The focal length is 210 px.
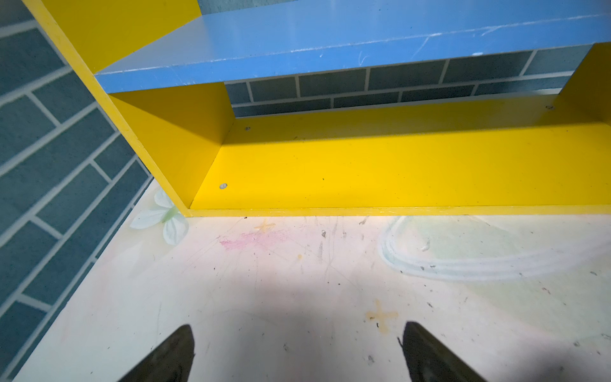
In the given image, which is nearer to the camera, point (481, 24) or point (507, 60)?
point (481, 24)

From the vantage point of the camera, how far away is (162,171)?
0.695 ft

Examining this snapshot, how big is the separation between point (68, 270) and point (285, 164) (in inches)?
11.78

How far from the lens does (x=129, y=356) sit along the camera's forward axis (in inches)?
6.71

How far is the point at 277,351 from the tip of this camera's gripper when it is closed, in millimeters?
84

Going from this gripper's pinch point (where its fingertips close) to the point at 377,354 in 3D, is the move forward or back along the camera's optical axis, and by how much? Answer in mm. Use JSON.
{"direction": "forward", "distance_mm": 57}

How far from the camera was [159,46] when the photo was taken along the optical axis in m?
0.18

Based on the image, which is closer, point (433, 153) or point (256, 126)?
point (433, 153)

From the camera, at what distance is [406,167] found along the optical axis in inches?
9.91

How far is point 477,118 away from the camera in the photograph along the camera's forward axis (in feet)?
0.96

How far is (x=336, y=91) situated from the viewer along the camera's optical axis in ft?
1.28

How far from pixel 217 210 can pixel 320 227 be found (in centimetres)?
12.0

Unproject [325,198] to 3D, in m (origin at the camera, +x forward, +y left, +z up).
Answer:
(0.237, -0.031, 0.010)

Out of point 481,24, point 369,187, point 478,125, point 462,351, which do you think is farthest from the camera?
point 478,125

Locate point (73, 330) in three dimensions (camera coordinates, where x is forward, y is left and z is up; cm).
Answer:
(19.1, 20.2, -10.1)

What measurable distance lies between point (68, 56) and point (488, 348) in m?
0.34

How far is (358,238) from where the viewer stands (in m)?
0.21

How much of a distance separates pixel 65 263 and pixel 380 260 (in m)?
0.37

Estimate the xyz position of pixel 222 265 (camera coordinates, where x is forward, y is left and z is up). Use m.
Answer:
(0.212, 0.074, -0.052)

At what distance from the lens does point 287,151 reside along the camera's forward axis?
0.30 m

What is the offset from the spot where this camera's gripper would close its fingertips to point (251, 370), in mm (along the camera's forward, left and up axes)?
(61, 32, -58)

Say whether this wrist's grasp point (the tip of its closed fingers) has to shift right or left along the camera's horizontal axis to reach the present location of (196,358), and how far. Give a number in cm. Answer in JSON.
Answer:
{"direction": "left", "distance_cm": 7.6}

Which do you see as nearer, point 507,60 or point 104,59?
point 104,59

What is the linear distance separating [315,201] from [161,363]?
0.19 meters

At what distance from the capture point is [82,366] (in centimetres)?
17.1

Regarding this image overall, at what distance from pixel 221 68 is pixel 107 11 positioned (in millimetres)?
109

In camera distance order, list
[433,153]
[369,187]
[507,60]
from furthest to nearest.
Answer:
[507,60], [433,153], [369,187]
